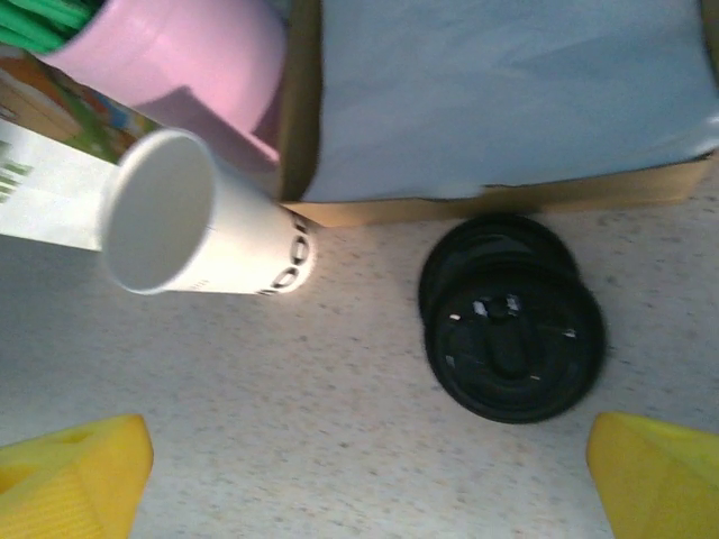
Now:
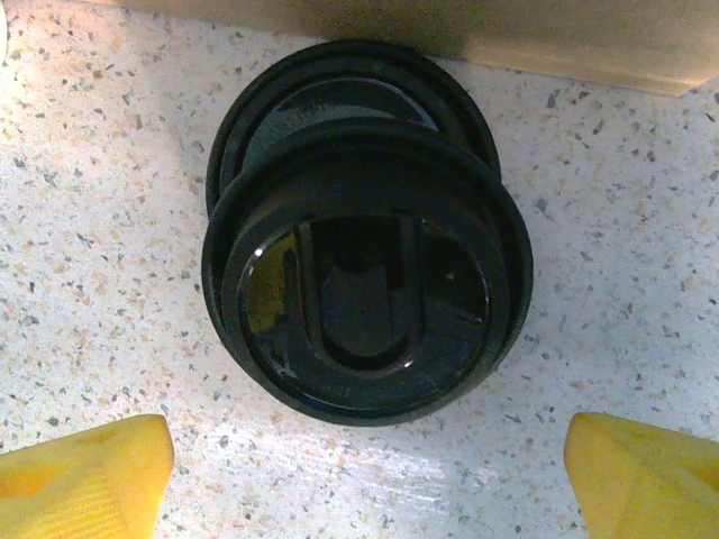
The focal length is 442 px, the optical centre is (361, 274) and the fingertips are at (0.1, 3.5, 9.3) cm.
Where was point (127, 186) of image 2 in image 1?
[375, 308]
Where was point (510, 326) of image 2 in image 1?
[598, 353]
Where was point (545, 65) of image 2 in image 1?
[594, 205]
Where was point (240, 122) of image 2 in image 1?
[430, 266]
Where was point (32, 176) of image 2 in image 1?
[328, 311]
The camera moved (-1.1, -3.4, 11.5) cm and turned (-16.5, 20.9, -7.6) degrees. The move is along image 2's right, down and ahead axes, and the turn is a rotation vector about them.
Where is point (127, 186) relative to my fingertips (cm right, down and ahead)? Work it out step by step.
Match in image 1: (375, 308)
Lens distortion: small
With the camera's turn undone = (375, 308) rotated by (16.5, -20.9, 7.6) degrees = (210, 166)
Parallax in x = 210 - 127 = 83 px
Pixels from centre = 210 - 361 = -151 px
Depth = (focal length * move right - pixels from centre * move ahead) / parallax = (442 * (-1.1) - (-151) * 11.5) / 83 = (-486.2 - (-1736.5)) / 83 = 1250.3 / 83 = 15.1 cm
Right of the camera = (x - centre x) * depth / focal length = (127 - 361) * 15.1 / 442 = -8.0 cm
Down from the camera = (y - centre y) * depth / focal length = (186 - 274) * 15.1 / 442 = -3.0 cm
From the fingertips = (right, down, depth) - fingertips = (-8.0, -3.0, 15.1) - (0.1, 3.5, 9.3) = (-8.1, -6.5, 5.8) cm
Between the fingers? no
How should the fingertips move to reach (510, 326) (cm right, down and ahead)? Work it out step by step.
Match in image 1: (598, 353)
Lens distortion: small
With the camera's turn undone = (598, 353) rotated by (16.5, -20.9, 7.6) degrees = (413, 239)
Parallax in x = 413 - 510 = -97 px
Pixels from centre = 413 - 361 = 52 px
Depth = (focal length * move right - pixels from centre * move ahead) / parallax = (442 * (-1.1) - 52 * 11.5) / (-97) = (-486.2 - 598) / (-97) = -1084.2 / (-97) = 11.2 cm
Right of the camera = (x - centre x) * depth / focal length = (510 - 361) * 11.2 / 442 = 3.8 cm
Down from the camera = (y - centre y) * depth / focal length = (326 - 274) * 11.2 / 442 = 1.3 cm
From the fingertips = (right, down, depth) - fingertips = (3.8, 1.3, 11.2) - (0.1, 3.5, 9.3) = (3.7, -2.2, 1.9) cm
Between the fingers? no
